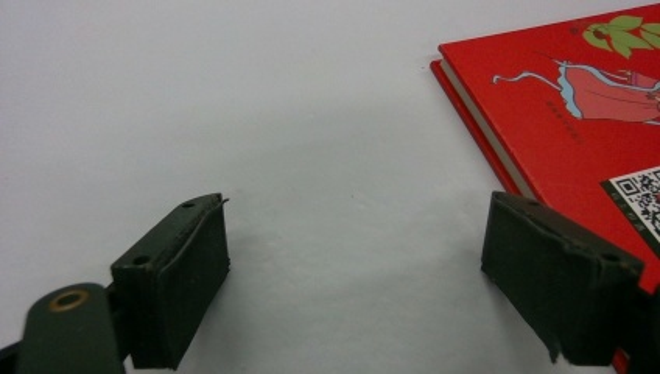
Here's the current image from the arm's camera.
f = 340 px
What's the camera's distance to the spot at pixel (143, 218) in centimeters? 10.9 centimetres.
Work out how far the spot at pixel (83, 184) is from the camera's viewpoint. In centimeters, please. 11.5 centimetres.
depth from camera for the spot at pixel (344, 209)
In centimeters, please. 11.2 centimetres.
How far do you reckon the spot at pixel (361, 81) is from the spot at pixel (344, 209) in centimeters? 5.8 centimetres.
